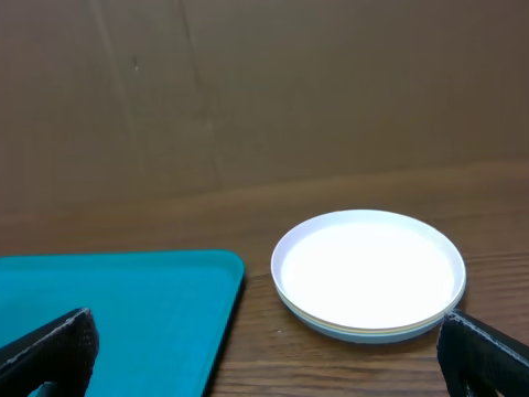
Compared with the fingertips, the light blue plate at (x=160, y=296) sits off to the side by twelve centimetres to the left.
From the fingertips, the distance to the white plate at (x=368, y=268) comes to thirty-one centimetres.
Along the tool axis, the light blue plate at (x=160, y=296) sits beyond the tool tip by twenty-five centimetres.
